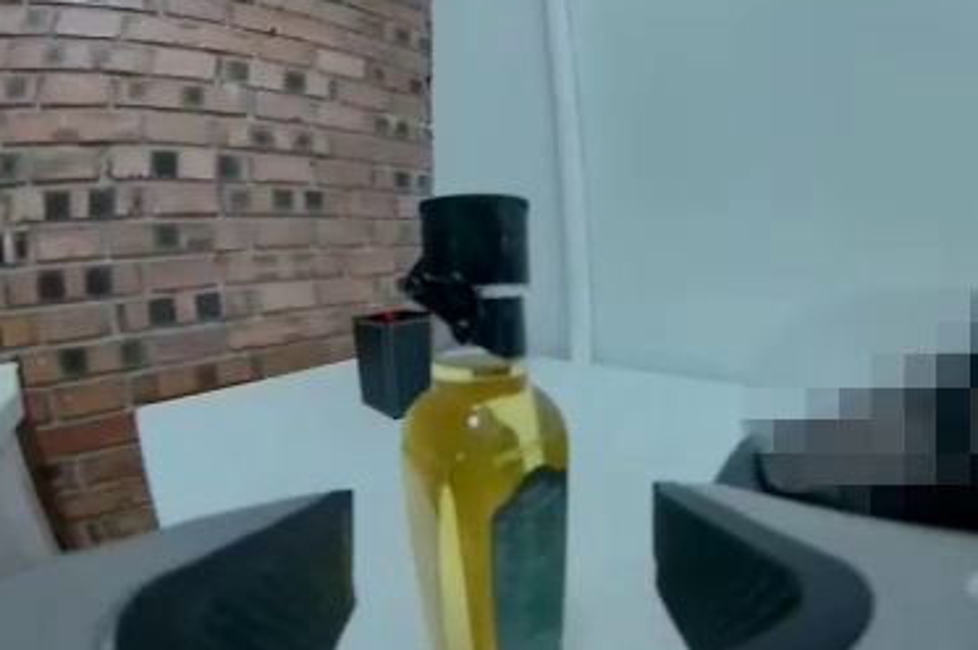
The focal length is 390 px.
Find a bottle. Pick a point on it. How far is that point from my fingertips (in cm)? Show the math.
Where the fingertips would meet: pixel (521, 478), depth ≈ 11.0 cm
Bottle: pixel (486, 446), depth ≈ 9.7 cm
Forward = object depth - fingertip depth = 9.7 - 11.0 = -1.3 cm
Right of the fingertips ≈ -1.0 cm
Down from the fingertips ≈ -1.5 cm
Total distance = √(forward² + right² + down²) = √((-1.3)² + (-1.0)² + (-1.5)²) = 2.2 cm
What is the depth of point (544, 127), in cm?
67.3
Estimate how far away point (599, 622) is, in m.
0.17
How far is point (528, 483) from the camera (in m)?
0.10
